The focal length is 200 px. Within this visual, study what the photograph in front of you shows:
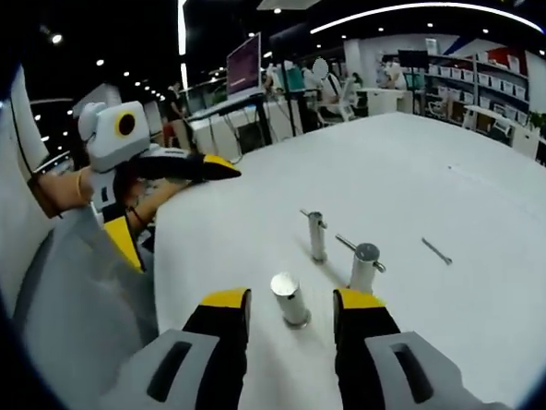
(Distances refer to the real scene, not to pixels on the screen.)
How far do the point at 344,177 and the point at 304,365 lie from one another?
31.1 centimetres

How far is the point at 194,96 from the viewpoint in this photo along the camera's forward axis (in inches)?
164.98

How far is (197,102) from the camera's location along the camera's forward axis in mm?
4253

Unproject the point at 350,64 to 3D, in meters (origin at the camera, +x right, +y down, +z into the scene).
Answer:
(2.081, -3.968, 4.125)

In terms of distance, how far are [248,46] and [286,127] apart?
1475mm

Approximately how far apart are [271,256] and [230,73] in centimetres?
88.7

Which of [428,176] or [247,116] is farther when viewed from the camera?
[247,116]

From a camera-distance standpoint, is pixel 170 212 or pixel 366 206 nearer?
pixel 366 206

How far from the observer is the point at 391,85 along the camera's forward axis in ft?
10.183

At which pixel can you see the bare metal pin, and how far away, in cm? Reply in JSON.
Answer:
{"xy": [288, 298], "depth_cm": 11.8}

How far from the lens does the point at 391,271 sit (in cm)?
16.8

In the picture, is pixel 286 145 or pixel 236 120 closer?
pixel 286 145

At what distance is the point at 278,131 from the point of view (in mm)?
2042

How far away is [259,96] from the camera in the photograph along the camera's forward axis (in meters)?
0.584

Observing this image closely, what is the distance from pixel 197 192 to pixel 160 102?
5221mm

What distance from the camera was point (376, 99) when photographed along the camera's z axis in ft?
8.712

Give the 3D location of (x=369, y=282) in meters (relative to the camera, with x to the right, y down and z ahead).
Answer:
(0.076, 0.062, 0.134)

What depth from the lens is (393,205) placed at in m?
0.250
